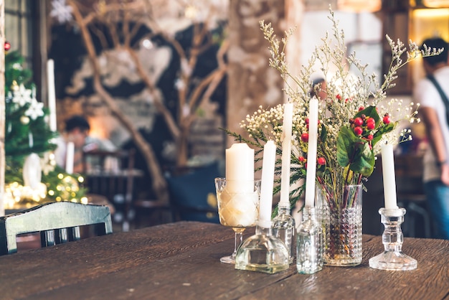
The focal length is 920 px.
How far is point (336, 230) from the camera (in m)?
1.814
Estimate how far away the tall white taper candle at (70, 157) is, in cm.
323.1
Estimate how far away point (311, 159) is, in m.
1.755
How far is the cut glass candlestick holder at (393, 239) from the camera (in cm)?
181.1
